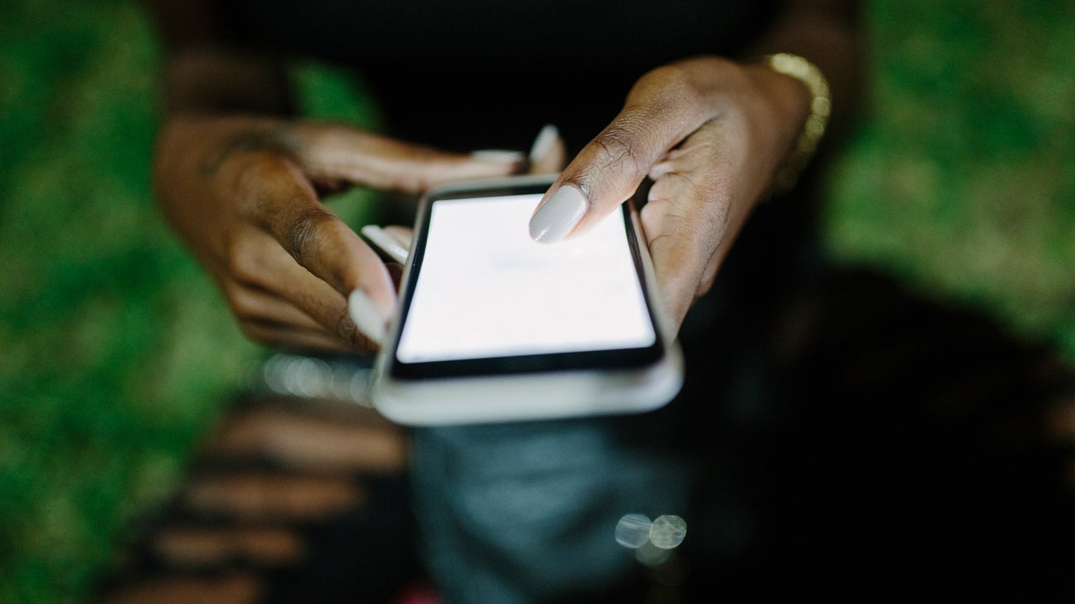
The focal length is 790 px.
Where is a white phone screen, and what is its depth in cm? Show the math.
Pixel: (519, 287)
Edge pixels: (416, 283), (642, 291)
Span in the image = sqrt((642 - 416)^2 + (291 - 283)^2) = 226 px
Actual span ≈ 6.4 cm
Depth = focal length * actual span / span in the image = 790 * 6.4 / 226 = 22.4 cm
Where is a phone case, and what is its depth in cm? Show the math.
Pixel: (530, 385)
Edge pixels: (371, 387), (681, 357)
Span in the image = sqrt((681 - 371)^2 + (387 - 357)^2) = 311 px
Actual span ≈ 7.7 cm
Depth = focal length * actual span / span in the image = 790 * 7.7 / 311 = 19.6 cm
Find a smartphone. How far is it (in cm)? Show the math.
Pixel: (522, 316)
Edge pixels: (399, 308), (665, 327)
Span in the image = sqrt((665 - 399)^2 + (327 - 308)^2) = 267 px
Actual span ≈ 7.2 cm
Depth = focal length * actual span / span in the image = 790 * 7.2 / 267 = 21.3 cm
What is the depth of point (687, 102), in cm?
24.1
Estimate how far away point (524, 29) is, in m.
0.337
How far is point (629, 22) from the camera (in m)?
0.331
